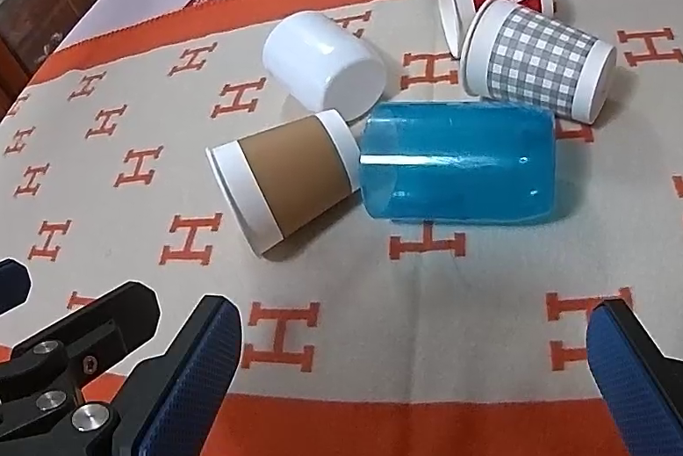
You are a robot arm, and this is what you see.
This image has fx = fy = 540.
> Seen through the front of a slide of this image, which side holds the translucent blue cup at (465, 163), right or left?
right
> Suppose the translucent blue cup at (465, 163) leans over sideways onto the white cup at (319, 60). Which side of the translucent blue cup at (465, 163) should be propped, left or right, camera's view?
left
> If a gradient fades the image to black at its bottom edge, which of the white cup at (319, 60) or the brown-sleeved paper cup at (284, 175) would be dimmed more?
the brown-sleeved paper cup
